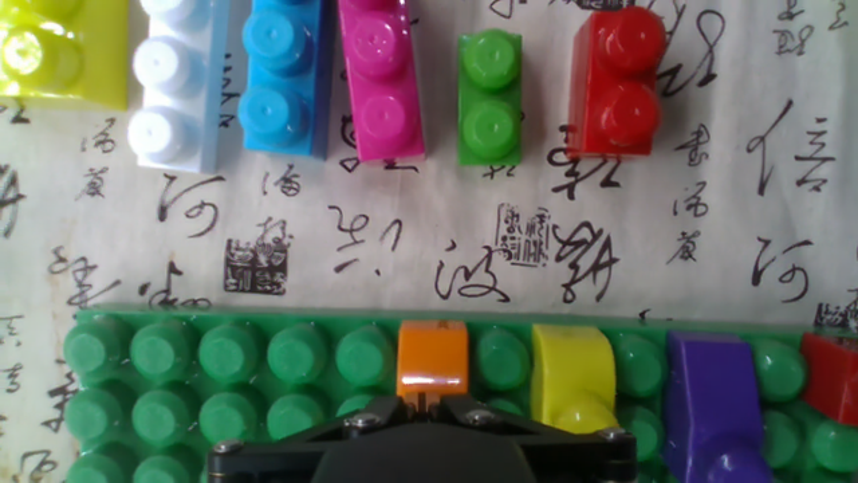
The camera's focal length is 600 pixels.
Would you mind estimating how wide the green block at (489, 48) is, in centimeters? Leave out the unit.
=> 2.9
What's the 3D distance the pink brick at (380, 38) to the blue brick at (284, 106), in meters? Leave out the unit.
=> 0.049
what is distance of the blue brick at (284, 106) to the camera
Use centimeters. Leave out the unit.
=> 25.5
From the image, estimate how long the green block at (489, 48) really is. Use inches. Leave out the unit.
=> 2.4
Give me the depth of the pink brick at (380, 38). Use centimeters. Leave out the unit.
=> 25.4
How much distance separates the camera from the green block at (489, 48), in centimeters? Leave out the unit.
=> 27.3
